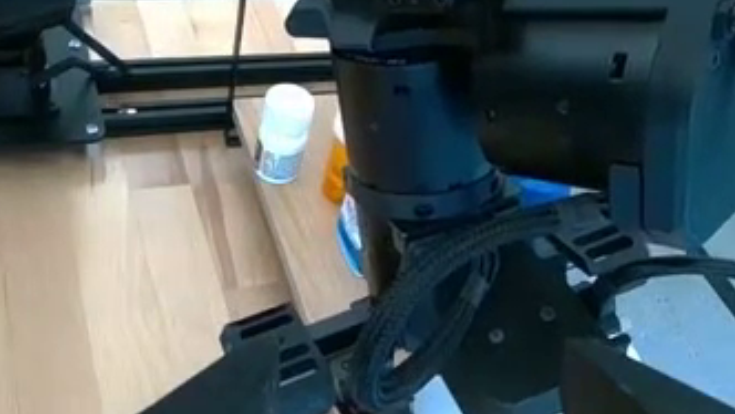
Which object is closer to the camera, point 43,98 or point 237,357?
point 237,357

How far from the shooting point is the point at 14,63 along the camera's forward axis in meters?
0.52

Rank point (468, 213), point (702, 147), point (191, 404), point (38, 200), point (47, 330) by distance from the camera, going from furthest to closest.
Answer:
point (38, 200) > point (47, 330) > point (468, 213) > point (702, 147) > point (191, 404)

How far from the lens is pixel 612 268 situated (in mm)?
239

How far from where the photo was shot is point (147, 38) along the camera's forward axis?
0.69m

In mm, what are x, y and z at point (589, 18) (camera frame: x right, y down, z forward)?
(56, -48, 187)

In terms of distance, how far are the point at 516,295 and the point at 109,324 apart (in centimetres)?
32.8

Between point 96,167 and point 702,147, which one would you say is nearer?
point 702,147

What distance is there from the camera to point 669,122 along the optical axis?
0.17m

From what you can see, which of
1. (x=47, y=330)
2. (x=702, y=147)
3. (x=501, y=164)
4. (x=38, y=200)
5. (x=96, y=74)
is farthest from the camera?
(x=96, y=74)

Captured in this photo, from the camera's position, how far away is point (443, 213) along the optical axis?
246 mm

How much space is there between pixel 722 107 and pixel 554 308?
8.4cm

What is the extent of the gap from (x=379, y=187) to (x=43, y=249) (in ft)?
1.14

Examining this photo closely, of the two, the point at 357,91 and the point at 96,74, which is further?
the point at 96,74

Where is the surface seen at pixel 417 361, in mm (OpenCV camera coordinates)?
(17, 54, 244)

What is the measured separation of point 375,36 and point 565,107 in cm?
6.4

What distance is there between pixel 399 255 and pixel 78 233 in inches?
13.58

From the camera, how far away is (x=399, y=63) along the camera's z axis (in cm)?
22.3

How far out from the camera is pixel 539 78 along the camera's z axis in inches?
7.57

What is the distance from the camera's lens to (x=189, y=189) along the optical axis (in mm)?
575

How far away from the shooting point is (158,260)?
52.0cm

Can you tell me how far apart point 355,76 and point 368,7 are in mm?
23

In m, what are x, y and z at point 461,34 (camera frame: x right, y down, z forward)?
(0.027, -0.049, 0.211)
